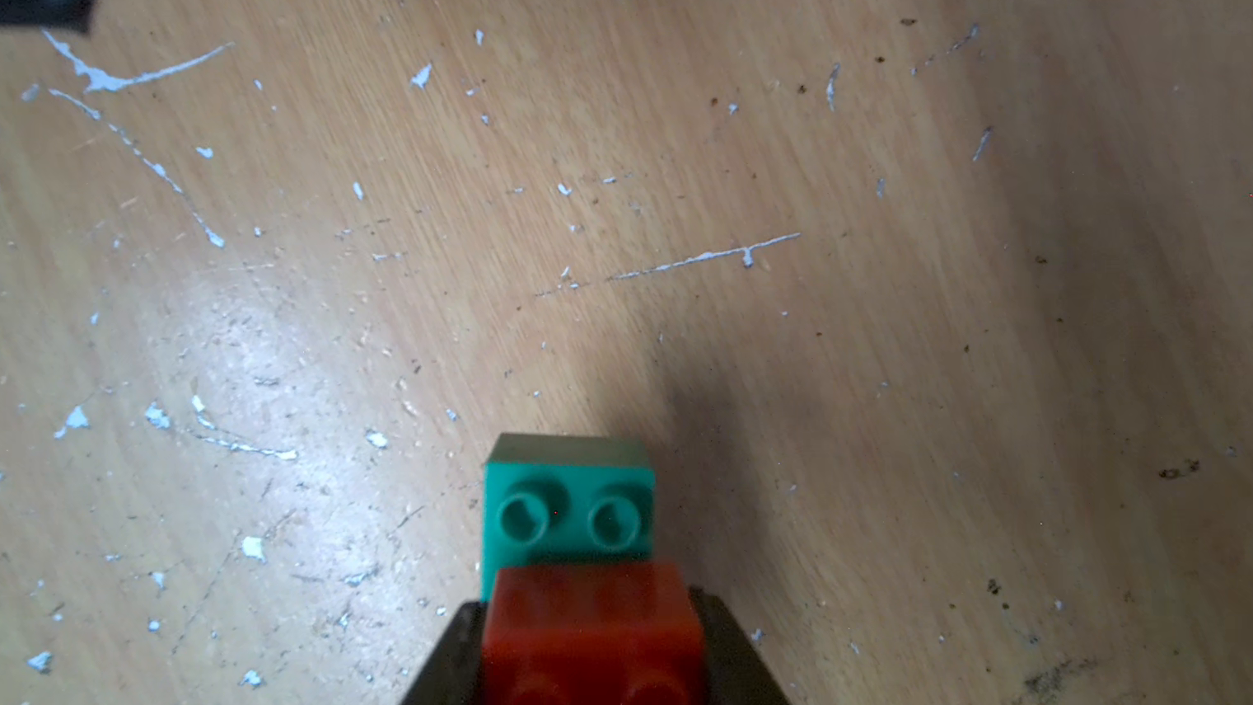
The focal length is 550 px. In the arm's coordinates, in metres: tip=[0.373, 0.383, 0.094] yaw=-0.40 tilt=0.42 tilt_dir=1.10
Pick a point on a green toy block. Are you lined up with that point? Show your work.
Green toy block: at (568, 489)
Spot straight below the gripper: (574, 632)
Offset right in the image ≈ -0.002 m
Offset up in the image ≈ 0.022 m
Image right, in the arm's axes = (cos(yaw), sin(yaw)) = (cos(-0.40), sin(-0.40)) = (0.921, -0.389)
Image up, in the arm's axes = (-sin(yaw), cos(yaw)) = (0.389, 0.921)
Move = offset right × image right + offset up × image up = -0.002 × (0.921, -0.389) + 0.022 × (0.389, 0.921) = (0.007, 0.021) m
Goal = tip + move = (0.373, 0.383) + (0.007, 0.021) = (0.380, 0.404) m
Distance to move = √(0.007² + 0.021²) = 0.022 m
Lined up (within 0.02 m)? 0.022 ≥ 0.02, so no
